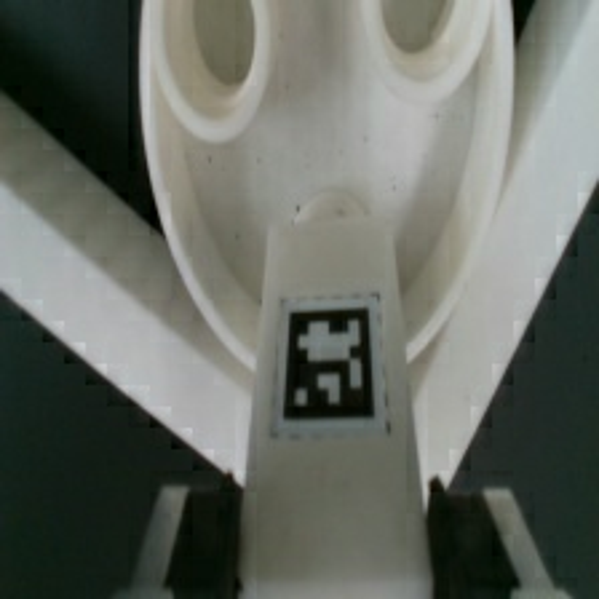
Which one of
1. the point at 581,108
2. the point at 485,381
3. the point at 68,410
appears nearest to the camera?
the point at 581,108

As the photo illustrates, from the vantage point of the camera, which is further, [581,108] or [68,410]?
[68,410]

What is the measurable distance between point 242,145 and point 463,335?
0.078 meters

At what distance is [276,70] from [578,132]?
86 millimetres

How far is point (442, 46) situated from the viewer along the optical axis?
12.2cm

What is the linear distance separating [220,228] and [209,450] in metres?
0.042

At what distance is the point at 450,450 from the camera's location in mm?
139

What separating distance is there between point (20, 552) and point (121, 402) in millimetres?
76

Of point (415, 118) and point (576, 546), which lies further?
point (576, 546)

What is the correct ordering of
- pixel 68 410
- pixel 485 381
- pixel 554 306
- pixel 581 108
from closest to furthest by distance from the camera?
pixel 581 108
pixel 485 381
pixel 554 306
pixel 68 410

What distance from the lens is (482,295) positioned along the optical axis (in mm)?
126

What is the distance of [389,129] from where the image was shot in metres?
0.134

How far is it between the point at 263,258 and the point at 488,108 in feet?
0.244

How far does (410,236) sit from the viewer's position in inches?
5.59

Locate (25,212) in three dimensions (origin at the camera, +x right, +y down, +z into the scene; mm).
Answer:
(-85, -14, 129)

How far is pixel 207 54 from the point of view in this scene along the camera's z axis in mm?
133

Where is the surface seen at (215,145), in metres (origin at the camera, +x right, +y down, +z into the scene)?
(-0.029, -0.028, 0.139)

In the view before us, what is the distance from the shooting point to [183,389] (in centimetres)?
13.7

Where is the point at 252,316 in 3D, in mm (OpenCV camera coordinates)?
(-17, 4, 144)

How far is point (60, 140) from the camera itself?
15.3cm

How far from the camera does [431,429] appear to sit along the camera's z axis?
5.42 inches

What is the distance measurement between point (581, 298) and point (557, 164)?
5.7cm

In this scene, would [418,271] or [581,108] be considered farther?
[418,271]
